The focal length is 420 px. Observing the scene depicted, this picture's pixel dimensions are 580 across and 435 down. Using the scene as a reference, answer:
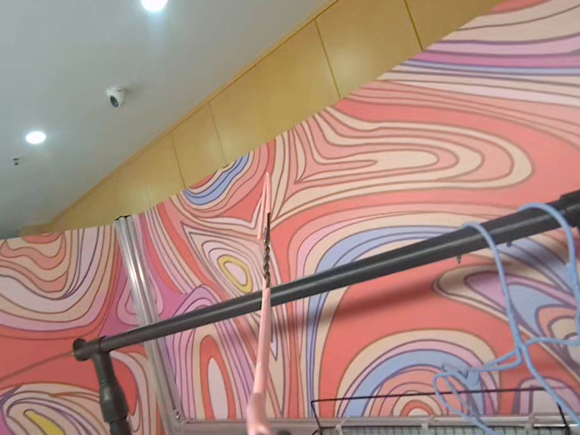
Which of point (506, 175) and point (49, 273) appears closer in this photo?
point (506, 175)

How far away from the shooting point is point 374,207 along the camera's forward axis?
67.8cm

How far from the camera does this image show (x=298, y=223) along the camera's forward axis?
76.9cm

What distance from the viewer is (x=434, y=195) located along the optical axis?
62.0 centimetres

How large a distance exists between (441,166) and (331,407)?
44.0cm

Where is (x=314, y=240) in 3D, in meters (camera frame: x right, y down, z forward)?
(0.042, 0.038, 0.753)

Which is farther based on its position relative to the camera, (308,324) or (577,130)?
(308,324)

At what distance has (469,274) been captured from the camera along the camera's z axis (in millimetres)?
609

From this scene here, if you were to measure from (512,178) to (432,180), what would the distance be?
4.03 inches

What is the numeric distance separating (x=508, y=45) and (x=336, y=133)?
0.27 meters

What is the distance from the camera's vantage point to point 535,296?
0.56 metres

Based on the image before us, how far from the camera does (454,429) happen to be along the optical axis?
0.59 m

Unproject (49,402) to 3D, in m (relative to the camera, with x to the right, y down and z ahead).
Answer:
(-0.472, 0.338, 0.801)

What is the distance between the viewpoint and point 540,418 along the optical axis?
1.787ft

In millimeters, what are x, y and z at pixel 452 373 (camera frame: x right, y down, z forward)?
(239, 215, 632)

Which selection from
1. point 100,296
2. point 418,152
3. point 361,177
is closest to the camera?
point 418,152

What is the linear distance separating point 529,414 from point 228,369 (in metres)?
0.56

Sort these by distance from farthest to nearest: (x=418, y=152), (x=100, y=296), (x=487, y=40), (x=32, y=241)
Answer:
(x=100, y=296) > (x=32, y=241) > (x=418, y=152) > (x=487, y=40)

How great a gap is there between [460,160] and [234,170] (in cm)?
43.1

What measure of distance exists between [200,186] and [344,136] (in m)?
0.36

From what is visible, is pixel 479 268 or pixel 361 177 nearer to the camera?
pixel 479 268

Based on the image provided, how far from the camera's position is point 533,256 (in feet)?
1.84

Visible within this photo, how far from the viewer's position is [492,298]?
1.950ft
